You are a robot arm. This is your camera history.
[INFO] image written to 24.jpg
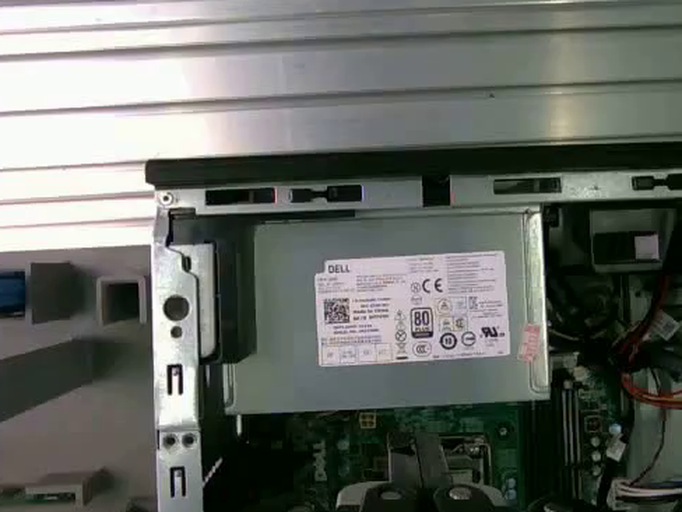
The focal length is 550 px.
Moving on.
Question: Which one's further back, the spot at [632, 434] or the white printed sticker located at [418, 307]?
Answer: The spot at [632, 434]

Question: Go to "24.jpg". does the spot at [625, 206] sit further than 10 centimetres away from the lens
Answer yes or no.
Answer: Yes

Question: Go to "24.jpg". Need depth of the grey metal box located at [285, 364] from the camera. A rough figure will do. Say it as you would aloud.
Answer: Twenty-two centimetres

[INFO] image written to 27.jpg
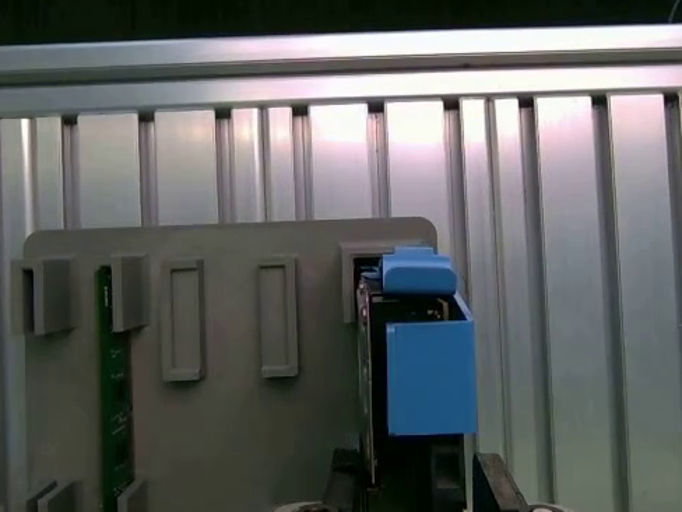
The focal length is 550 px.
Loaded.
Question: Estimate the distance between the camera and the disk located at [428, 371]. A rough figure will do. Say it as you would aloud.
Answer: Twelve centimetres

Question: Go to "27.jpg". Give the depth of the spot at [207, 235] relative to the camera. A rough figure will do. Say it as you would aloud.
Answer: Twenty-eight centimetres

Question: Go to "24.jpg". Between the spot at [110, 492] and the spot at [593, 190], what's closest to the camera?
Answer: The spot at [593, 190]

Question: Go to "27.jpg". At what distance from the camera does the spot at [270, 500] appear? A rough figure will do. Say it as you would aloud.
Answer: Twenty-eight centimetres

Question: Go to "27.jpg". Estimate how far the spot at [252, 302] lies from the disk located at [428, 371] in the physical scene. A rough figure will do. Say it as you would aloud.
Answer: Seventeen centimetres

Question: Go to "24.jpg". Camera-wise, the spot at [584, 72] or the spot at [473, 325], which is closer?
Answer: The spot at [473, 325]

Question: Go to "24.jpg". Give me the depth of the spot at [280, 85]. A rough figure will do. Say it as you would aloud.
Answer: Thirty-eight centimetres

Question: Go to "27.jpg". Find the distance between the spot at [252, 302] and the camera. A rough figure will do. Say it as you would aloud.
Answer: Twenty-eight centimetres

